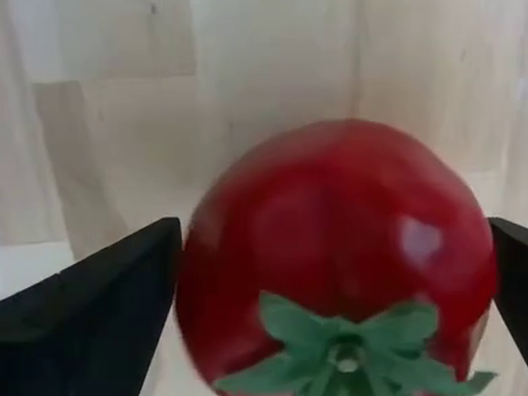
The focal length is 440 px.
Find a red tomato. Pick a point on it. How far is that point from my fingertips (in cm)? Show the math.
Where the fingertips would meet: pixel (341, 241), depth ~ 10.9 cm
Red tomato: pixel (338, 224), depth ~ 7.7 cm
Ahead = object depth - fingertip depth = 7.7 - 10.9 = -3.2 cm
Right of the fingertips ~ -0.4 cm
Down from the fingertips ~ -0.8 cm
Total distance = sqrt(ahead**2 + right**2 + down**2) = sqrt((-3.2)**2 + (-0.4)**2 + (-0.8)**2) = 3.3 cm
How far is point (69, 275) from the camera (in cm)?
7.4
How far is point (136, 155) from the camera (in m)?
0.126
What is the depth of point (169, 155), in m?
0.127
